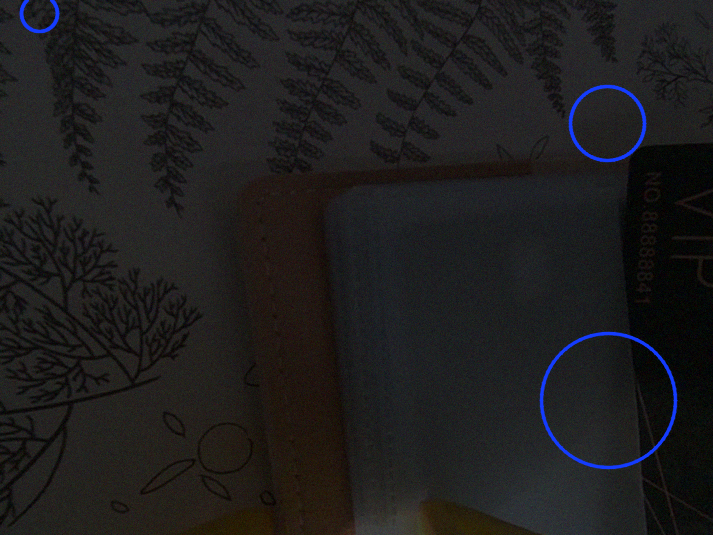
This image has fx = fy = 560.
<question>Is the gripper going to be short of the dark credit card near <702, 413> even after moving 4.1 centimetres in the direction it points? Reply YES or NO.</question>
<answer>NO</answer>
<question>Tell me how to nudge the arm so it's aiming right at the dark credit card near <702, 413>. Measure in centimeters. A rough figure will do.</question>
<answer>Right 7 centimetres and up 1 centimetre</answer>
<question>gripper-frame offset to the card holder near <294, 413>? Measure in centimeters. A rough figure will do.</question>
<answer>Left 1 centimetre, up 2 centimetres and forward 1 centimetre</answer>
